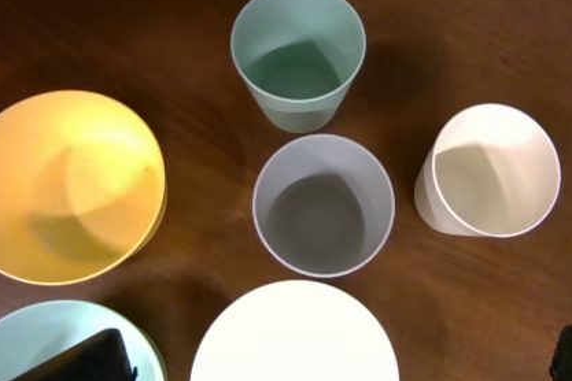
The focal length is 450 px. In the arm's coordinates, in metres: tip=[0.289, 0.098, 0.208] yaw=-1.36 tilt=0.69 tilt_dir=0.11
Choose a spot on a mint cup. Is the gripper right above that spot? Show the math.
Mint cup: pixel (298, 37)
Where the gripper would land: (319, 316)
Offset right in the picture ≈ -0.019 m
Offset up in the picture ≈ 0.186 m
Picture right, in the arm's axes = (cos(yaw), sin(yaw)) = (cos(-1.36), sin(-1.36)) = (0.209, -0.978)
Picture up, in the arm's axes = (-sin(yaw), cos(yaw)) = (0.978, 0.209)
Move = offset right · picture right + offset up · picture up = -0.019 · (0.209, -0.978) + 0.186 · (0.978, 0.209) = (0.178, 0.057) m
Target = tip + move = (0.289, 0.098) + (0.178, 0.057) = (0.467, 0.155) m
Distance to move = √(0.178² + 0.057²) = 0.187 m
Lined up (within 0.02 m)? 0.187 ≥ 0.02, so no
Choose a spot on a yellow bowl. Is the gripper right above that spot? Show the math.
Yellow bowl: pixel (61, 181)
Where the gripper would land: (319, 316)
Offset right in the picture ≈ -0.179 m
Offset up in the picture ≈ 0.089 m
Picture right, in the arm's axes = (cos(yaw), sin(yaw)) = (cos(-1.36), sin(-1.36)) = (0.209, -0.978)
Picture up, in the arm's axes = (-sin(yaw), cos(yaw)) = (0.978, 0.209)
Move = offset right · picture right + offset up · picture up = -0.179 · (0.209, -0.978) + 0.089 · (0.978, 0.209) = (0.050, 0.194) m
Target = tip + move = (0.289, 0.098) + (0.050, 0.194) = (0.339, 0.292) m
Distance to move = √(0.050² + 0.194²) = 0.200 m
Lined up (within 0.02 m)? 0.200 ≥ 0.02, so no
